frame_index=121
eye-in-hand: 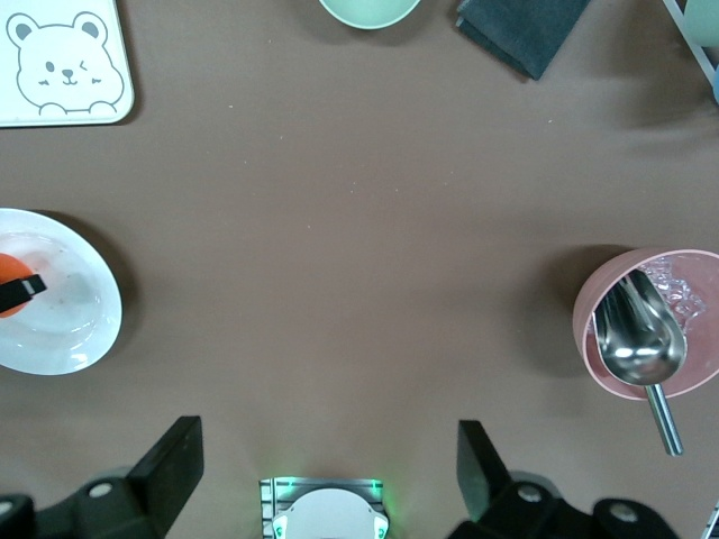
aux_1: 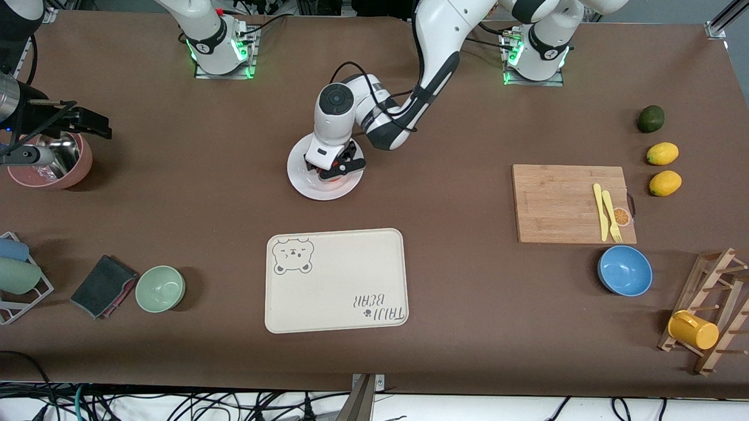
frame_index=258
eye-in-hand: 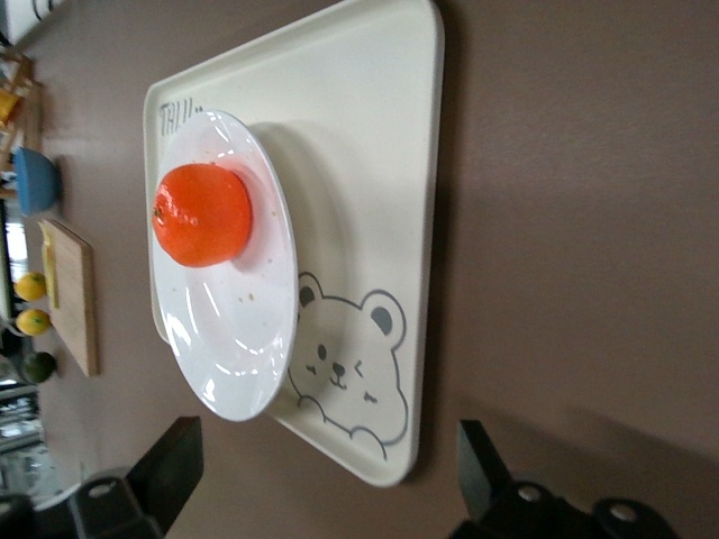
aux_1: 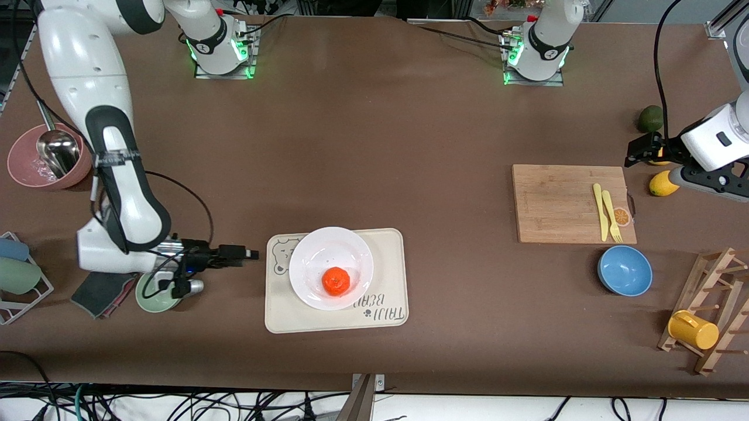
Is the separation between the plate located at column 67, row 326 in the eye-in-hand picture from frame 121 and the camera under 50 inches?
yes
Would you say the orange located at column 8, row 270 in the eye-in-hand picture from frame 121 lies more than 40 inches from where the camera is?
no
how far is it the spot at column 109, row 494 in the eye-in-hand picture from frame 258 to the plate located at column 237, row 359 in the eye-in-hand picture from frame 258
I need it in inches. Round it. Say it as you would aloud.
ten inches
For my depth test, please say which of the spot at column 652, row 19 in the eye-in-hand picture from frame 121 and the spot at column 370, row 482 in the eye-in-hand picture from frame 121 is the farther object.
the spot at column 370, row 482 in the eye-in-hand picture from frame 121
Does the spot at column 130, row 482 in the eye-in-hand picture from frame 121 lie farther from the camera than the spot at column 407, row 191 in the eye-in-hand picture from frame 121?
no
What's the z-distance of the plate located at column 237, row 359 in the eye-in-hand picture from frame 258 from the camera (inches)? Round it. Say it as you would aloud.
fourteen inches
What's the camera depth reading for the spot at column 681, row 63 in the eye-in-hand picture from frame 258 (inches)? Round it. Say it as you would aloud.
five inches
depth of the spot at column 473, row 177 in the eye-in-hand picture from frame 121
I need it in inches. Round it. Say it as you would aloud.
twenty-one inches
